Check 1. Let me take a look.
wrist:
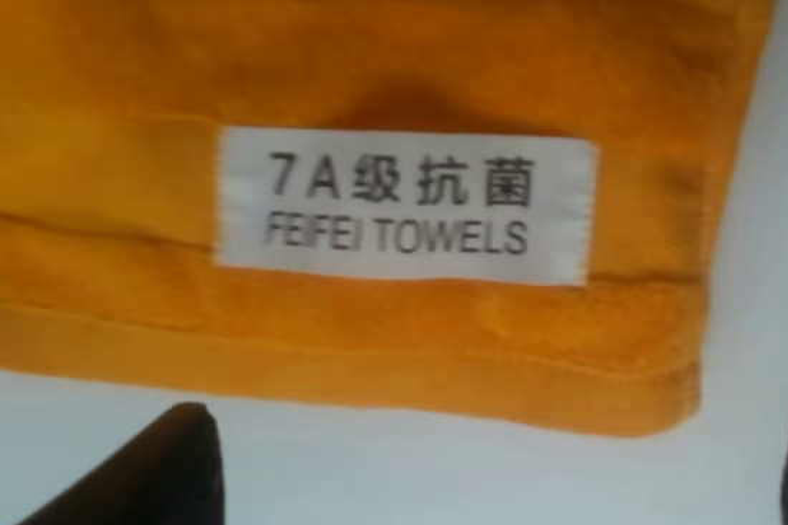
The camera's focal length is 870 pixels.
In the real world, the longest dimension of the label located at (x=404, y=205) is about 8 cm.
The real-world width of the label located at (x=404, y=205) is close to 3 cm.
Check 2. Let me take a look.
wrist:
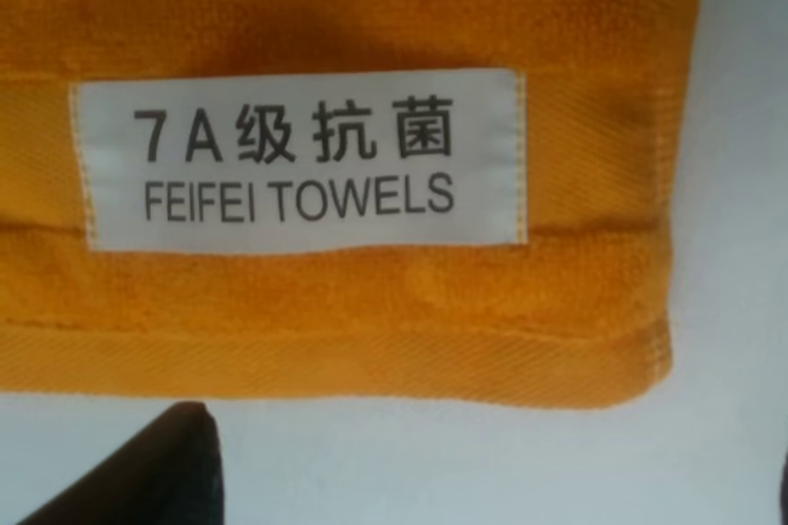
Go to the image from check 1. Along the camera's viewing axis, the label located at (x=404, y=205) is 18 cm out.
